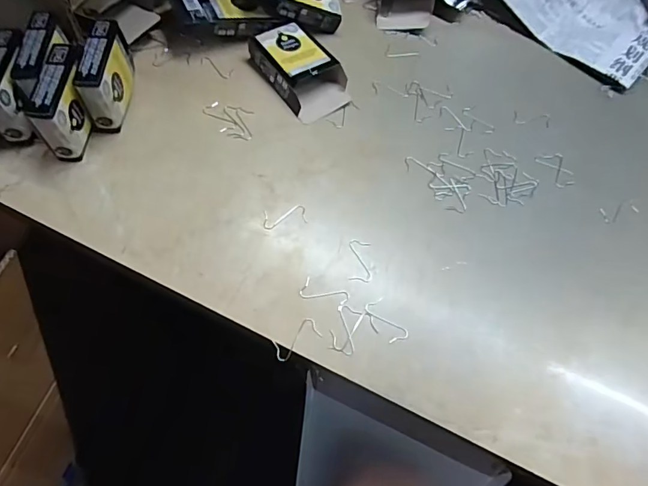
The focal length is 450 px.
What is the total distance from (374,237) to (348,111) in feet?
0.431

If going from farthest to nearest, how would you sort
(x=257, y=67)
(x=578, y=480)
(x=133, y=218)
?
(x=257, y=67)
(x=133, y=218)
(x=578, y=480)

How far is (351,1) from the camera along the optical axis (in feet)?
1.621

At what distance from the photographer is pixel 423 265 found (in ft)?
1.163

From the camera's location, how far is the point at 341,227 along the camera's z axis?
36.3cm

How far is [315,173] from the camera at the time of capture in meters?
0.385

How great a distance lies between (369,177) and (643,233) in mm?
235

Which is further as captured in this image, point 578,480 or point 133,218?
point 133,218

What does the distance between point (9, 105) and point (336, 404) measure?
334mm

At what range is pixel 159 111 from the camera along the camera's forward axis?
405 mm

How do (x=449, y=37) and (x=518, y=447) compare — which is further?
(x=449, y=37)

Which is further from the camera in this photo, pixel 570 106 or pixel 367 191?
pixel 570 106

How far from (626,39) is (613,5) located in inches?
2.13

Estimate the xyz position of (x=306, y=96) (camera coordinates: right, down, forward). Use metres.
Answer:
(-0.015, -0.131, 0.409)

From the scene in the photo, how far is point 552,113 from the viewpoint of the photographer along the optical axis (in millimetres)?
434

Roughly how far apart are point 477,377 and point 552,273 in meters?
0.107

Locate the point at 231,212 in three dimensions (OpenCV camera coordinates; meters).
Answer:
(-0.074, -0.025, 0.365)

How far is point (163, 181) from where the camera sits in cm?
37.3

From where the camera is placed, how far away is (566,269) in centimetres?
35.9

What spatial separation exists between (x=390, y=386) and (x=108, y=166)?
282mm

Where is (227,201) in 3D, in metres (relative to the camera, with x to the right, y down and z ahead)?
(-0.079, -0.033, 0.369)

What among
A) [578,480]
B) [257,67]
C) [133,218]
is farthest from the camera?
[257,67]

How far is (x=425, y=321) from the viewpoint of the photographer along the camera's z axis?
333 millimetres
